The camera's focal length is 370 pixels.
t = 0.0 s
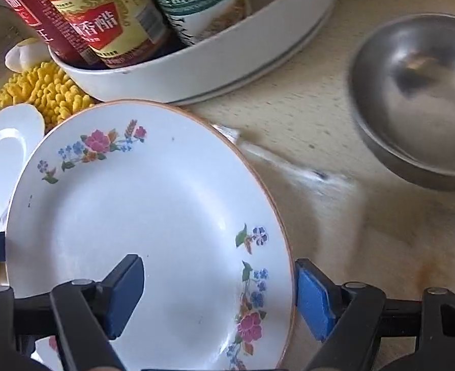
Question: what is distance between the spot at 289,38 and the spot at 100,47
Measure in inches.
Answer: 5.4

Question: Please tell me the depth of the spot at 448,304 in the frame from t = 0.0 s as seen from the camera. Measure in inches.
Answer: 3.1

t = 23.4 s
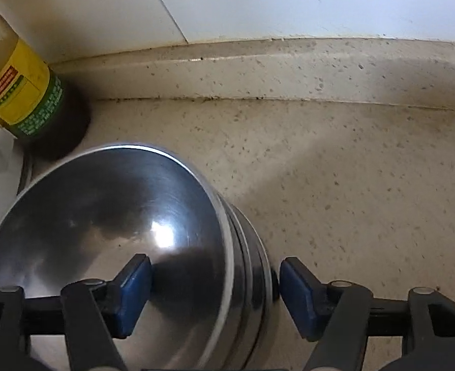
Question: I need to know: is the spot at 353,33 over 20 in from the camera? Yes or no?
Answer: No

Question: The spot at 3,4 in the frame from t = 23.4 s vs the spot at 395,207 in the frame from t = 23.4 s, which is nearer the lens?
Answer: spot at 395,207 in the frame from t = 23.4 s

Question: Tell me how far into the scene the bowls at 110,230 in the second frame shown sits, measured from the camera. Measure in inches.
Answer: 6.5

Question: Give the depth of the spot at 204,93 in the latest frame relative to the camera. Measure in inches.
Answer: 10.7

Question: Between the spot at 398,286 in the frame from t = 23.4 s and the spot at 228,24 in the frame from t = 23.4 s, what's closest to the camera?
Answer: spot at 398,286 in the frame from t = 23.4 s

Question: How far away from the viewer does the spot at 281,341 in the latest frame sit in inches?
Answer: 7.1

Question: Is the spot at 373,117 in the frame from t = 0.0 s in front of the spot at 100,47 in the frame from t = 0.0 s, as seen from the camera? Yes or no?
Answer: Yes

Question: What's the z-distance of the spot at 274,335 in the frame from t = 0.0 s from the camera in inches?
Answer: 4.9

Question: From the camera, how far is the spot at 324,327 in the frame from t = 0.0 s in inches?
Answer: 3.7

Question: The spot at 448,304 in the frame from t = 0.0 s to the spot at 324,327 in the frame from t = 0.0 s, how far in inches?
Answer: 1.3

